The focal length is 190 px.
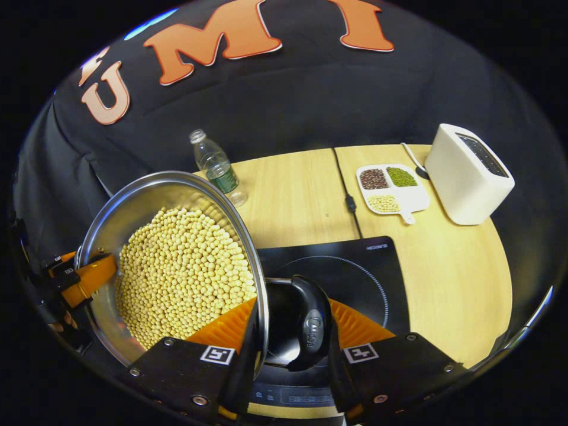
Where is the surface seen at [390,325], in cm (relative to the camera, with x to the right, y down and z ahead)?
(13.8, 16.5, 17.6)

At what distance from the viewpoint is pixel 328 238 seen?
0.32 meters

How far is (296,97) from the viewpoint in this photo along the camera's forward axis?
384 mm

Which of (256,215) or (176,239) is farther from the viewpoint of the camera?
(256,215)

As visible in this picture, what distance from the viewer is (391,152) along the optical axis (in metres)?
0.43

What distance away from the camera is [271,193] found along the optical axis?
423 millimetres

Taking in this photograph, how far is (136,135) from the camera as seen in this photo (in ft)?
1.57

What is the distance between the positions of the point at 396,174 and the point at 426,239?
0.18 metres

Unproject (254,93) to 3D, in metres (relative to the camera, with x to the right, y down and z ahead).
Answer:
(-0.074, -0.341, 0.386)

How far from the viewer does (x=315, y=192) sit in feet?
1.30

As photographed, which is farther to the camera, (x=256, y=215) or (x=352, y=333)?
(x=256, y=215)

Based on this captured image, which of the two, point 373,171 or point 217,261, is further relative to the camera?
point 373,171

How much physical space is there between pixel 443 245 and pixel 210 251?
373mm

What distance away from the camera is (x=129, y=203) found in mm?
167

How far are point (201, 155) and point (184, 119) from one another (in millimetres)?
270

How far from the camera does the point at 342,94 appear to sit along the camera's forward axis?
1.171 feet

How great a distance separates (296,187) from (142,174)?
28.66 inches
